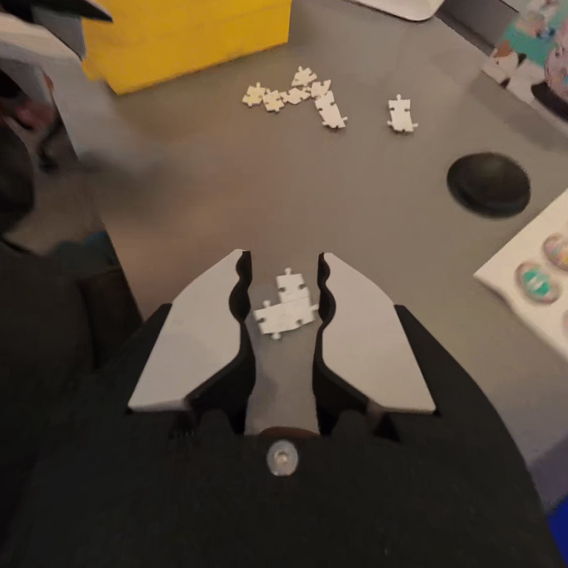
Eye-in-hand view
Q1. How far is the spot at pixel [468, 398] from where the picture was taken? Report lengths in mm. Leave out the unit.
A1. 65

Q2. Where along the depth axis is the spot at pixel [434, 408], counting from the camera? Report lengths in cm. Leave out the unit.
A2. 6.2

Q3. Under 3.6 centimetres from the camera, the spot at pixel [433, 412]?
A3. no

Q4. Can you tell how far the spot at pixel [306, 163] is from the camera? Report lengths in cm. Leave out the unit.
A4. 32.0

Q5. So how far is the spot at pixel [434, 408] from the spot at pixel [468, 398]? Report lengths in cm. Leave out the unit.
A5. 1.0

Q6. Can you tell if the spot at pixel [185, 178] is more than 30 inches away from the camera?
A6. no

